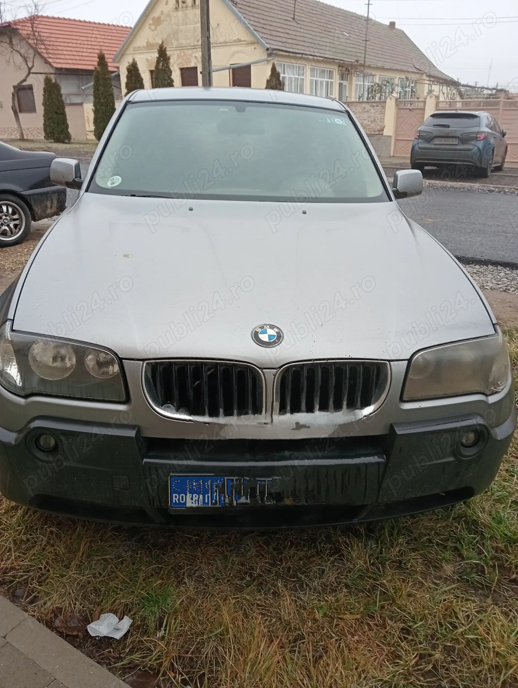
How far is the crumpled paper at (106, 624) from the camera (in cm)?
171.6
